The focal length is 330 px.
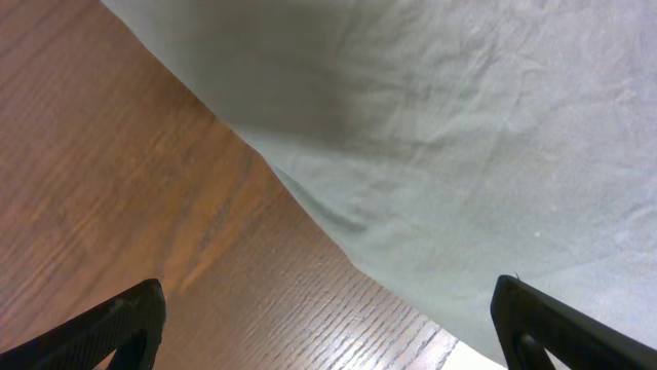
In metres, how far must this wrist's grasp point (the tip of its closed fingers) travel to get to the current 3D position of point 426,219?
0.112

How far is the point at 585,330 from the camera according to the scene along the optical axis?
0.212ft

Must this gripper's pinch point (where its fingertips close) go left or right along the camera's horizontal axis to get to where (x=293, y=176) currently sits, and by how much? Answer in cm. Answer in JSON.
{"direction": "left", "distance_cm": 1.9}

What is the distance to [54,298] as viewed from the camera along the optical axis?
248 millimetres

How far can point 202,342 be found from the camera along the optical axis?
9.46 inches

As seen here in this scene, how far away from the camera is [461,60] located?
184 mm

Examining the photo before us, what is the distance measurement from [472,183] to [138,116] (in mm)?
229

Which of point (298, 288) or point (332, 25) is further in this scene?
point (298, 288)

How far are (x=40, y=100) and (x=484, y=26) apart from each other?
0.305 meters

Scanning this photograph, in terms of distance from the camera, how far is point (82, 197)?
0.243 m

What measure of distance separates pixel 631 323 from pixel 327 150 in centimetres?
20.0

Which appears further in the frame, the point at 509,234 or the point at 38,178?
the point at 38,178

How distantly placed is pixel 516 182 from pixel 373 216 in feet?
0.273

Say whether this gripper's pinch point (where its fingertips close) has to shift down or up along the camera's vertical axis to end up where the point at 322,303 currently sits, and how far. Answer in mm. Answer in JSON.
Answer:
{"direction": "down", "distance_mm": 49}

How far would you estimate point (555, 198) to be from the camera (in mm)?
188

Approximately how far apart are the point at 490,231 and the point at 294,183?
11.6 centimetres

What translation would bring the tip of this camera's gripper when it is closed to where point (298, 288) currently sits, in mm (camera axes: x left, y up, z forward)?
(19, -38, 138)

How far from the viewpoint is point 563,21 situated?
188 mm

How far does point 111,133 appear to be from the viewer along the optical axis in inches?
9.46

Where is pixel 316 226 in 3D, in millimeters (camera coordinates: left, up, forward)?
(6, -30, 232)

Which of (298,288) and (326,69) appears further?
(298,288)

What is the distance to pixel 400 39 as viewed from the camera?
0.597 feet

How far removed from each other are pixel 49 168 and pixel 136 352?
22.7 centimetres

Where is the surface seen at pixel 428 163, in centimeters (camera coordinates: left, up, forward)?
(-5.8, 1.1, 18.6)

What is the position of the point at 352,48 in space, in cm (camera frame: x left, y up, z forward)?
(-1.5, 7.5, 18.4)
